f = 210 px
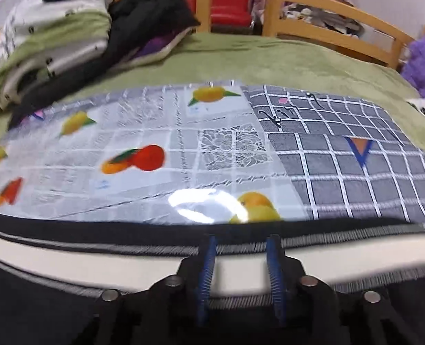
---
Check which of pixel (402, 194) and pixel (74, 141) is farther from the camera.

My answer is pixel (74, 141).

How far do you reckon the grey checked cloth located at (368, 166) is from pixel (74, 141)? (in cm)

42.9 cm or so.

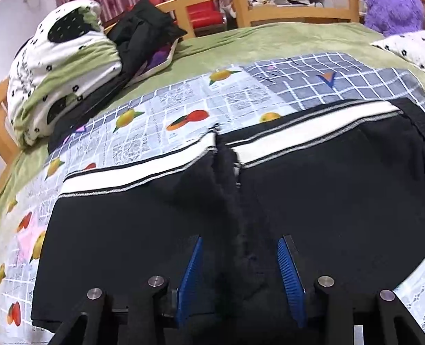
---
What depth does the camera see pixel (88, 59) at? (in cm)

Roughly 52.3 cm from the viewpoint.

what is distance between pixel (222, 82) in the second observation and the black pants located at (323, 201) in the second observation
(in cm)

Around 36.1 cm, point to point.

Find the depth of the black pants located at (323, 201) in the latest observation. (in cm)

Looks like 19.7 cm.

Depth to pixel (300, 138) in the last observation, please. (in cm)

Around 25.4 cm.

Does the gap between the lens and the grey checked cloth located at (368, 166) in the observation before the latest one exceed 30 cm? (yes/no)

no

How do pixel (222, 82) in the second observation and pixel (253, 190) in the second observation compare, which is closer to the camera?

Pixel (253, 190) in the second observation is in front.

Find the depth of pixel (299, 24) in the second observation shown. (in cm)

Roughly 78.9 cm from the viewpoint.

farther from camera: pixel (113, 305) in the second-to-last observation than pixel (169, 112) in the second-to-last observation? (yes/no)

no

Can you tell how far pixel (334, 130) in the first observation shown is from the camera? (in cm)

Depth: 29.1 cm.

